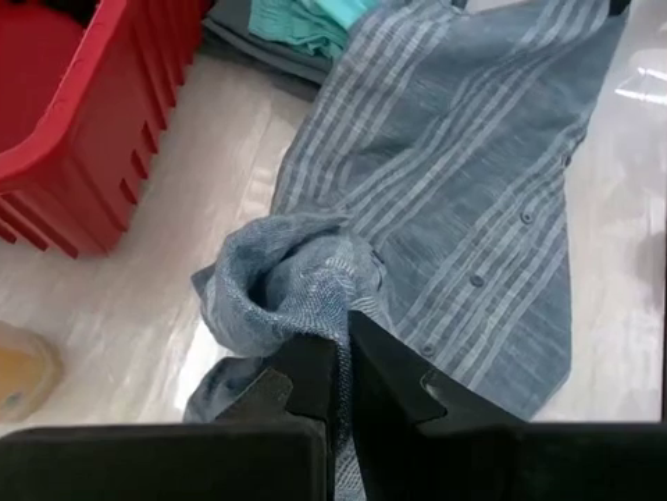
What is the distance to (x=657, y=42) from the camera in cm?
64.1

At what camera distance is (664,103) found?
1.980 ft

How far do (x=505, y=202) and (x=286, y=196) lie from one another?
22.5 centimetres

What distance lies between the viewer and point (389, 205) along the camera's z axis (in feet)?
1.488

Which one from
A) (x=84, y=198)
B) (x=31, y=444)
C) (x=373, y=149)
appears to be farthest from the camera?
(x=373, y=149)

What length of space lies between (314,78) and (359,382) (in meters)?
0.511

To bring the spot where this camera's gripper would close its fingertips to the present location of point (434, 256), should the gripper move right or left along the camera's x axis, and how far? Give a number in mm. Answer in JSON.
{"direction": "right", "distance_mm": 94}

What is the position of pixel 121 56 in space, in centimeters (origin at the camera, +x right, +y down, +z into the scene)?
(-16.1, -14.7, 32.9)

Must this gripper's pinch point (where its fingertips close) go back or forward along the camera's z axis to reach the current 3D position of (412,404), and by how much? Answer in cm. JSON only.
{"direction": "back", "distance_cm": 4.7}

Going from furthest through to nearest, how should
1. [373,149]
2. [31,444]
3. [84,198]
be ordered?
[373,149], [84,198], [31,444]

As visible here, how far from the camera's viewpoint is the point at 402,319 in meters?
0.412

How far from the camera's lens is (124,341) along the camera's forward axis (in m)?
0.414

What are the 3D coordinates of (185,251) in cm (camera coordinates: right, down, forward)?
(-15.3, 0.1, 45.2)

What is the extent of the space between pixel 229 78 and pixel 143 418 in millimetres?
388

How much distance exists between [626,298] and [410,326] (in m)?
0.255

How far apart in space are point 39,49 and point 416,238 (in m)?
0.473

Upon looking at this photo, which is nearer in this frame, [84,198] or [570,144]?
[84,198]

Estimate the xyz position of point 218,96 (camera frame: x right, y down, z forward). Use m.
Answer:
(-0.136, -0.181, 0.523)

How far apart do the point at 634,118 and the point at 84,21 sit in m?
0.681

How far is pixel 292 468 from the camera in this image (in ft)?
0.116

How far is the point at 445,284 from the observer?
432 mm

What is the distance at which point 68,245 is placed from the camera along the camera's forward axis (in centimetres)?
39.3

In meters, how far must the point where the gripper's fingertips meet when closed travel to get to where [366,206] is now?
0.348

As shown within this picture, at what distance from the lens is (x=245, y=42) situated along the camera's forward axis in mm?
541

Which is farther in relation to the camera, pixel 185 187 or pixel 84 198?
pixel 185 187

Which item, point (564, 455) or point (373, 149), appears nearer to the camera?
point (564, 455)

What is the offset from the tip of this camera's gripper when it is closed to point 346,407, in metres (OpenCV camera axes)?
(0.001, 0.012, -0.018)
